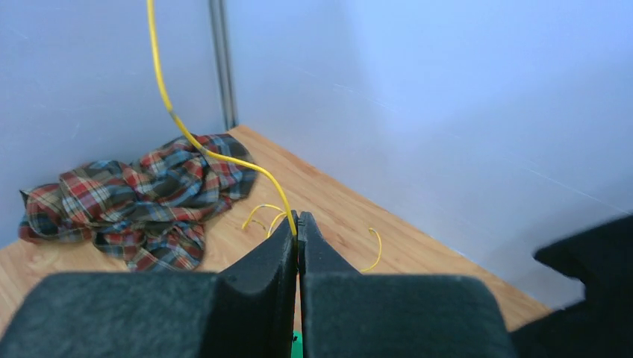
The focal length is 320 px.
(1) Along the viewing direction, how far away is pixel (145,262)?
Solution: 55.4 centimetres
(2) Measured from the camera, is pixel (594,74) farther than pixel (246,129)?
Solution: no
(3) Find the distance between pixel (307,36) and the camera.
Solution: 60.9 centimetres
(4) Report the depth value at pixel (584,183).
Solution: 43.6 centimetres
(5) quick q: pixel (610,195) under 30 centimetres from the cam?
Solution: no
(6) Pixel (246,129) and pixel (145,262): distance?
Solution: 45.0 centimetres
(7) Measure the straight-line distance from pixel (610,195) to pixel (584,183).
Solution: 3.1 centimetres
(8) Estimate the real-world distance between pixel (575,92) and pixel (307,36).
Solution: 43.0 centimetres
